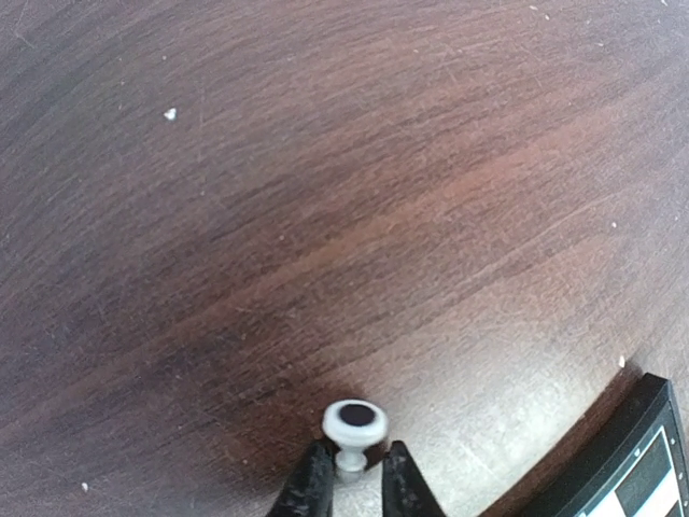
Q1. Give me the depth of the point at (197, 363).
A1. The camera is 89 mm from the point at (197, 363).

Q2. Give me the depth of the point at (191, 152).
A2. The camera is 89 mm from the point at (191, 152).

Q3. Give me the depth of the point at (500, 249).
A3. The camera is 102 mm from the point at (500, 249).

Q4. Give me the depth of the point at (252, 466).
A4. The camera is 91 mm from the point at (252, 466).

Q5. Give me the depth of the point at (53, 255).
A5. The camera is 82 mm from the point at (53, 255).

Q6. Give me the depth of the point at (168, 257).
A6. The camera is 88 mm from the point at (168, 257).

